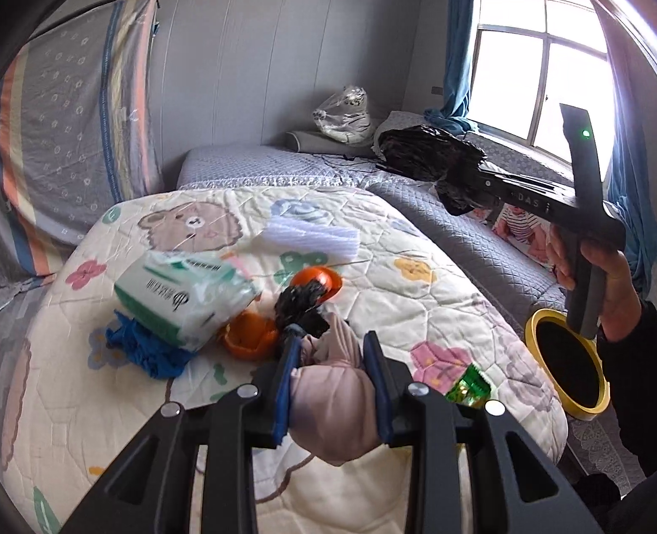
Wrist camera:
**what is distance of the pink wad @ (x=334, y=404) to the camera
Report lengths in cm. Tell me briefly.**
8.0 centimeters or so.

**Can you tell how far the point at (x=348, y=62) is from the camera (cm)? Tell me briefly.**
Around 170.5 centimeters.

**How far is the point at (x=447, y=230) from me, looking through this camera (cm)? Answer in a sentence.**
The point at (x=447, y=230) sits about 93.4 centimeters away.

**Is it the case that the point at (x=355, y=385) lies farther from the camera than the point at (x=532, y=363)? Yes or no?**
No.

